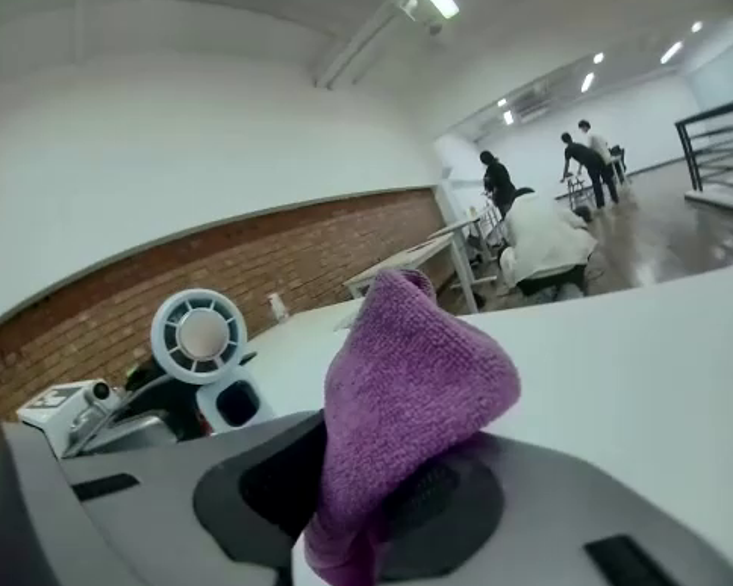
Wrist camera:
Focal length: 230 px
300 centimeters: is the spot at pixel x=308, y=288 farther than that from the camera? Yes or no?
no
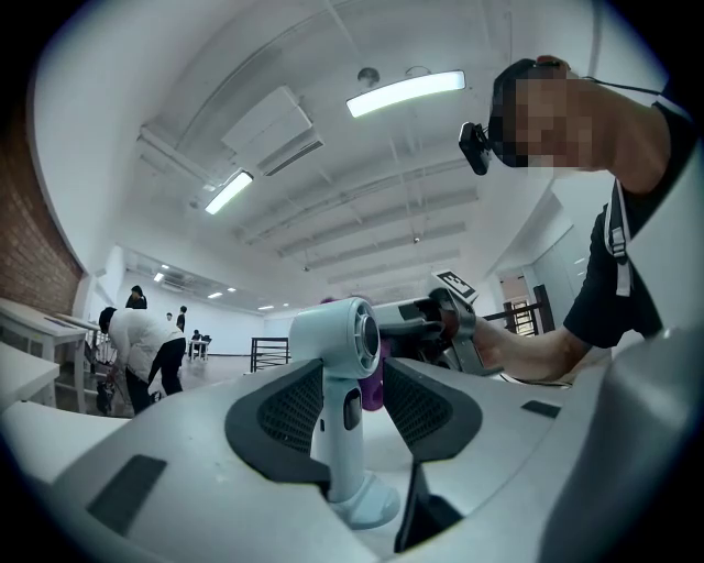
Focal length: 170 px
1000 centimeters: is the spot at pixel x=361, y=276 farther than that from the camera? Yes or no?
no
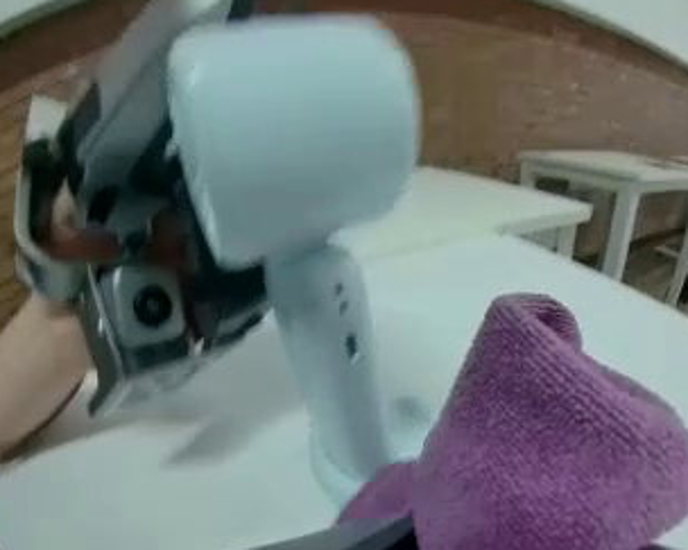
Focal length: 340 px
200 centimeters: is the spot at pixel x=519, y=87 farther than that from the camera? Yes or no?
no
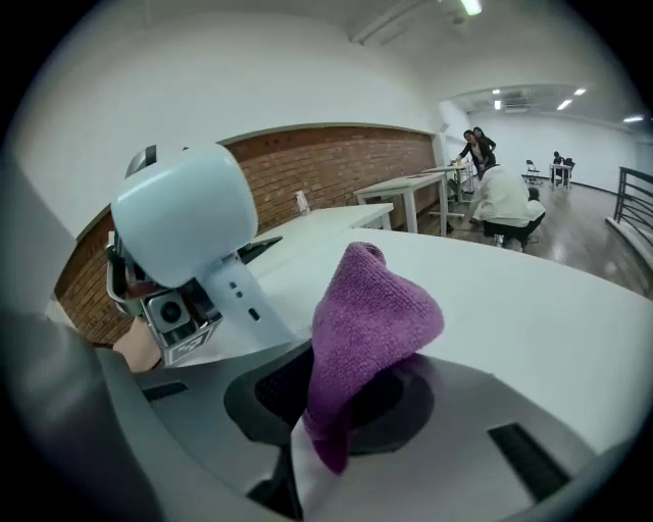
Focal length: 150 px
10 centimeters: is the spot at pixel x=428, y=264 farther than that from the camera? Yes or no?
yes
